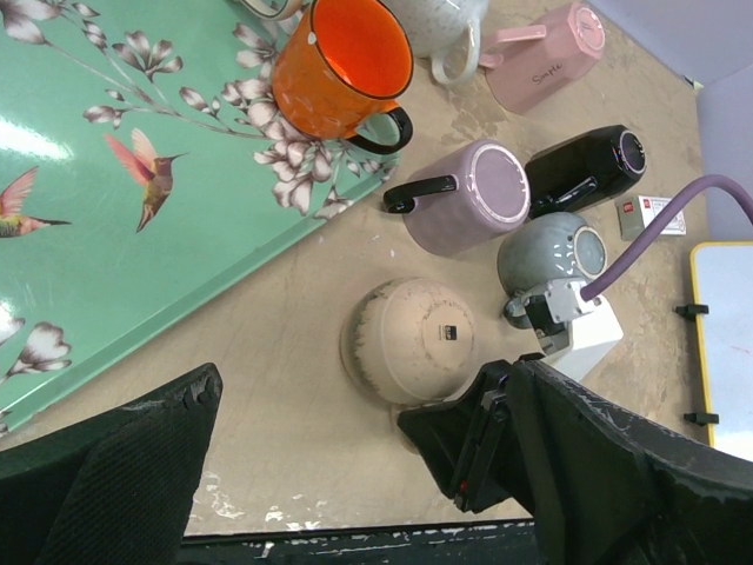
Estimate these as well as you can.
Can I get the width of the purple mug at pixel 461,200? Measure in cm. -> ~7.8 cm
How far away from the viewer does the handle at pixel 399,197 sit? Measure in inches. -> ~16.8 in
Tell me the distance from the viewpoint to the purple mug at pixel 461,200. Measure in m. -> ~0.416 m
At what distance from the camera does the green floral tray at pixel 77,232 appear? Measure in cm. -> ~31.7 cm
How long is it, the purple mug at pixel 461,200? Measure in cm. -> ~11.6 cm
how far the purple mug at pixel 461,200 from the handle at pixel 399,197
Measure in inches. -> ~2.1 in
